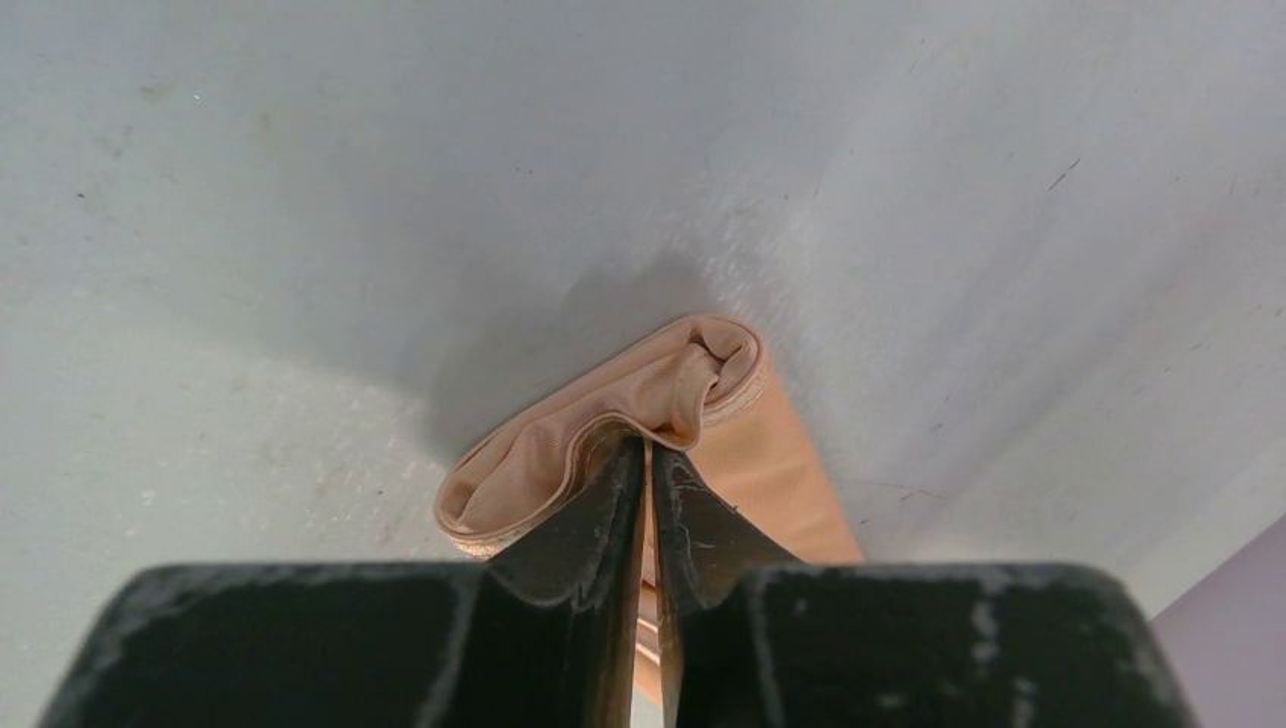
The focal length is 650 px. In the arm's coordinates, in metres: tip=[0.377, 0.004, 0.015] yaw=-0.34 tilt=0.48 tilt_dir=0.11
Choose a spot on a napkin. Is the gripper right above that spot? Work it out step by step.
Napkin: pixel (599, 429)
Spot straight below the gripper: (628, 426)
Offset right in the image ≈ -0.010 m
Offset up in the image ≈ 0.011 m
Image right, in the arm's axes = (cos(yaw), sin(yaw)) = (cos(-0.34), sin(-0.34)) = (0.943, -0.333)
Image up, in the arm's axes = (-sin(yaw), cos(yaw)) = (0.333, 0.943)
Move = offset right × image right + offset up × image up = -0.010 × (0.943, -0.333) + 0.011 × (0.333, 0.943) = (-0.006, 0.014) m
Target = tip + move = (0.377, 0.004) + (-0.006, 0.014) = (0.371, 0.018) m
Length of the move = √((-0.006)² + 0.014²) = 0.015 m
Lined up (within 0.02 m)? 0.015 < 0.02, so yes
